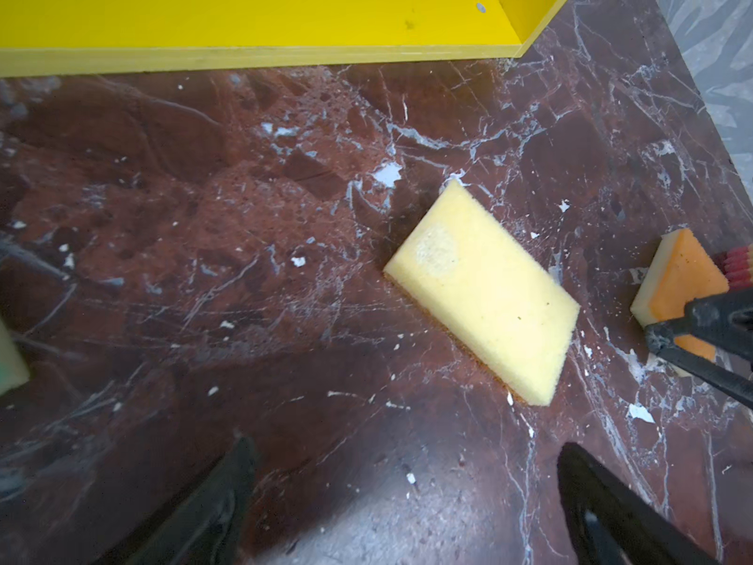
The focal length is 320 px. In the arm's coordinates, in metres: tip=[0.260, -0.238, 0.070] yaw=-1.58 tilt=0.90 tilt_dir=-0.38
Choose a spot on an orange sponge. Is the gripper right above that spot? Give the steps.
Orange sponge: pixel (678, 284)
Spot straight below the gripper: (345, 443)
Offset right in the image ≈ 0.272 m
Offset up in the image ≈ 0.104 m
Image right, in the arm's axes = (cos(yaw), sin(yaw)) = (cos(-1.58), sin(-1.58)) = (-0.009, -1.000)
Image up, in the arm's axes = (-sin(yaw), cos(yaw)) = (1.000, -0.009)
Move = offset right × image right + offset up × image up = 0.272 × (-0.009, -1.000) + 0.104 × (1.000, -0.009) = (0.102, -0.273) m
Goal = tip + move = (0.260, -0.238) + (0.102, -0.273) = (0.362, -0.511) m
Distance to move = √(0.102² + (-0.273)²) = 0.291 m
Lined up (within 0.02 m)? 0.291 ≥ 0.02, so no
